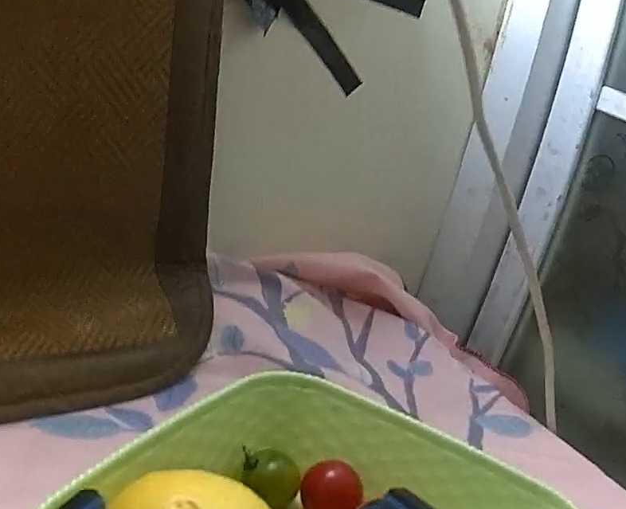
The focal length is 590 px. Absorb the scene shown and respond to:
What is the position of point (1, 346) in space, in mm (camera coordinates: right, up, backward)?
(-168, -45, -288)

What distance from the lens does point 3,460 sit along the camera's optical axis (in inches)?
9.06

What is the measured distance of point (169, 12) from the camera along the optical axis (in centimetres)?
30.8

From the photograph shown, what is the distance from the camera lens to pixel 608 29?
1.499 ft

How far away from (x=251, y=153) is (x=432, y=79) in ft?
0.590

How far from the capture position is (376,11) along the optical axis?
1.369ft

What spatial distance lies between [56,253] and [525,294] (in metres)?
0.409

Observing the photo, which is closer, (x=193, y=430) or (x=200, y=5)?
(x=193, y=430)

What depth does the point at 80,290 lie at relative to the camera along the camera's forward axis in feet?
1.095

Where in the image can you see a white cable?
[500, 174]

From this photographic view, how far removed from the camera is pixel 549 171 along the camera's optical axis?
511 mm

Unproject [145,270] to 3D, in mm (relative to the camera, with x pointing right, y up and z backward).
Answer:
(-104, -8, -362)

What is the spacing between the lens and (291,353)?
378 mm

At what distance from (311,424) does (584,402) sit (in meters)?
0.358

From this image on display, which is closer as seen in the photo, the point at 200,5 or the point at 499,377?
the point at 200,5

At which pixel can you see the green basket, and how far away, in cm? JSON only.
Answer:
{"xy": [341, 428], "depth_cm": 26.1}

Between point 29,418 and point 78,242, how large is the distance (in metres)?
0.107

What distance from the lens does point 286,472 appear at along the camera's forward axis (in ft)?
0.778

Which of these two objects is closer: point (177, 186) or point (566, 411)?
point (177, 186)
